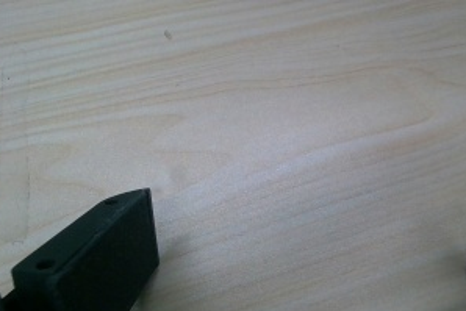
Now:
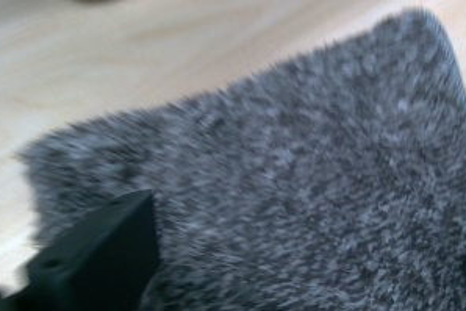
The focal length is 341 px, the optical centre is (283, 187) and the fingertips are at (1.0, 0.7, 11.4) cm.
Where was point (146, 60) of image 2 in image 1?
out of view
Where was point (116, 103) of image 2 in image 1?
out of view
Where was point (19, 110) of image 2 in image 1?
[434, 84]
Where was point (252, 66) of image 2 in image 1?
out of view
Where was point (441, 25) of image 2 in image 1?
out of view
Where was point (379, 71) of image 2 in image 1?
out of view
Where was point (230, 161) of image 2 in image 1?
out of view
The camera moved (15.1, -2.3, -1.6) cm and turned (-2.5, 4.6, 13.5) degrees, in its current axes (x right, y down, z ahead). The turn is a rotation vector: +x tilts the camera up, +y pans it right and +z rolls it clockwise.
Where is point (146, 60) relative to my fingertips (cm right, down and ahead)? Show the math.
Same point in image 1: out of view, so can't triangulate
Estimated depth ≈ 15.6 cm
Right of the camera = (x - centre x) × depth / focal length = (146 - 283) × 15.6 / 341 = -6.3 cm
Down from the camera = (y - centre y) × depth / focal length = (60 - 187) × 15.6 / 341 = -5.8 cm
From the fingertips = (right, down, depth) - fingertips = (-6.3, -5.8, 15.6) - (1.0, 0.7, 11.4) = (-7.3, -6.5, 4.2) cm
Between the fingers? no
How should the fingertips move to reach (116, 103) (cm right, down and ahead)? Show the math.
Same point in image 1: out of view, so can't triangulate
Estimated depth ≈ 14.6 cm
Right of the camera = (x - centre x) × depth / focal length = (116 - 283) × 14.6 / 341 = -7.2 cm
Down from the camera = (y - centre y) × depth / focal length = (103 - 187) × 14.6 / 341 = -3.6 cm
From the fingertips = (right, down, depth) - fingertips = (-7.2, -3.6, 14.6) - (1.0, 0.7, 11.4) = (-8.2, -4.3, 3.2) cm
Between the fingers? no
